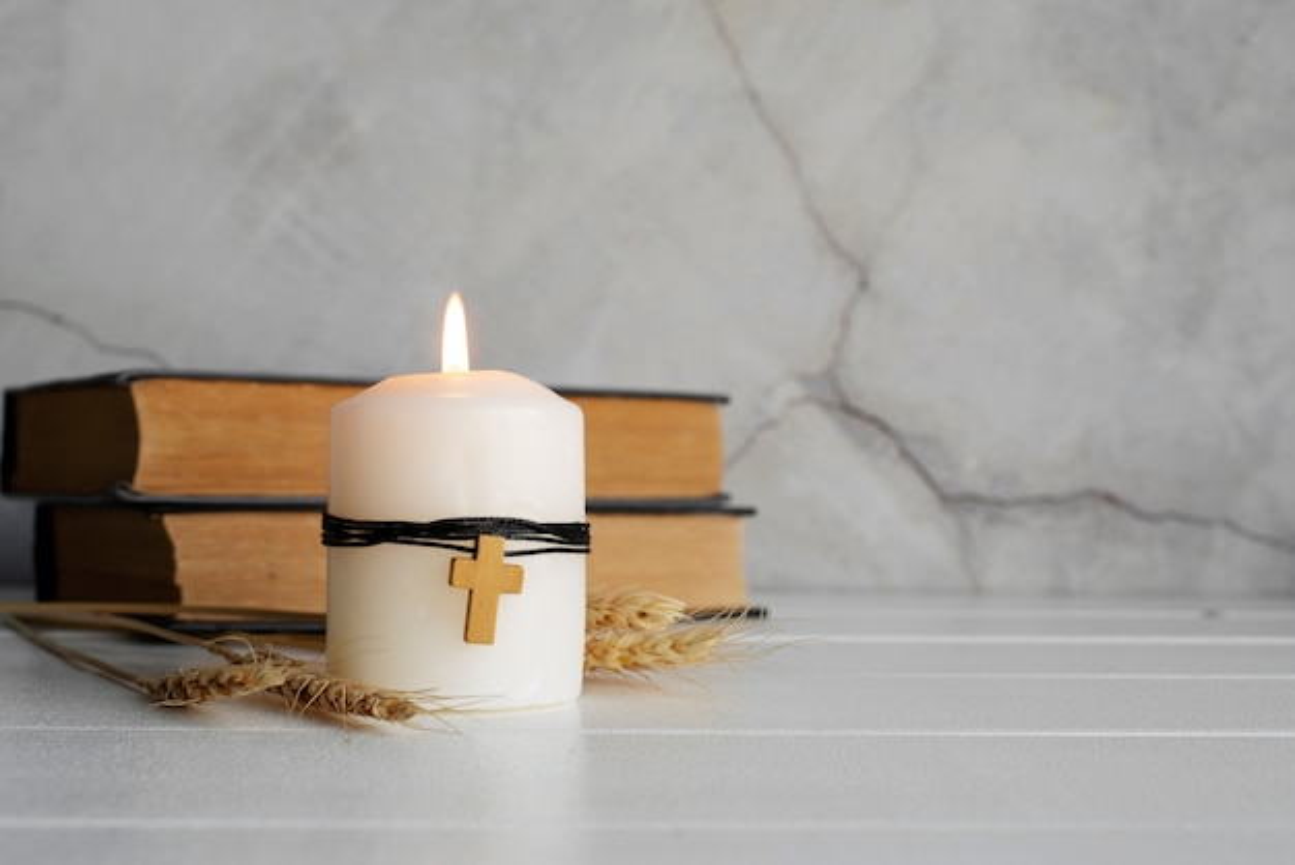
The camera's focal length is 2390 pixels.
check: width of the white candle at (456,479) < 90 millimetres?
yes

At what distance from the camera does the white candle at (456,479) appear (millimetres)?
Depth: 618 millimetres.

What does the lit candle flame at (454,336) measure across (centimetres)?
Around 0.7 centimetres, I'd say.

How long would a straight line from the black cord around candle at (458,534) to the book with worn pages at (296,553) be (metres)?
The distance is about 0.205 metres.

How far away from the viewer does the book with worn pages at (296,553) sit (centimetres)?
About 80.5 centimetres.

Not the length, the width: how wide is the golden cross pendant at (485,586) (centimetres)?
Around 1.8 centimetres, I'd say.

